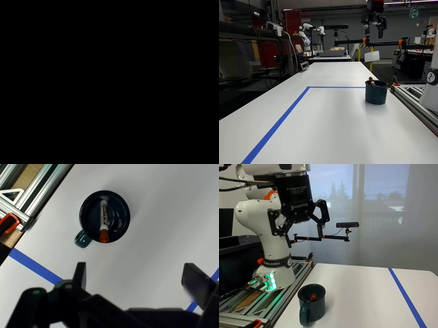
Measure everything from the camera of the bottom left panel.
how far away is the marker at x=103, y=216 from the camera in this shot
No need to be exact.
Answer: About 381 mm
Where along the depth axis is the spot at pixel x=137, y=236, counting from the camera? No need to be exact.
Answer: About 479 mm
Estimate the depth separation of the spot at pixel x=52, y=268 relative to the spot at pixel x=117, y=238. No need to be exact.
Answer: About 67 mm
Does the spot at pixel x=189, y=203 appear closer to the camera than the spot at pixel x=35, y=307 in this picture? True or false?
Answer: False
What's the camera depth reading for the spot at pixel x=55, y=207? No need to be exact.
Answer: About 419 mm
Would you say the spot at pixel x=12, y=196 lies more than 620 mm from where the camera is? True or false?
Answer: False
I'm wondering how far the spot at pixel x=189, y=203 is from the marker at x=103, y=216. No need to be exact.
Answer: About 259 mm
